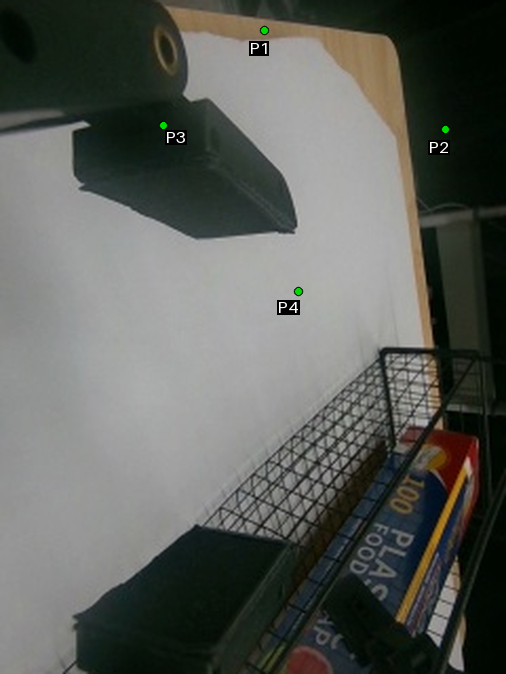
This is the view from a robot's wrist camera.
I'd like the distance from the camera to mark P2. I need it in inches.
about 66 inches

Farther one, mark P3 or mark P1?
mark P1

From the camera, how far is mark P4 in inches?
about 11 inches

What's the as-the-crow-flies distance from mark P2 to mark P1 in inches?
about 66 inches

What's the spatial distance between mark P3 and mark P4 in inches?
about 9 inches

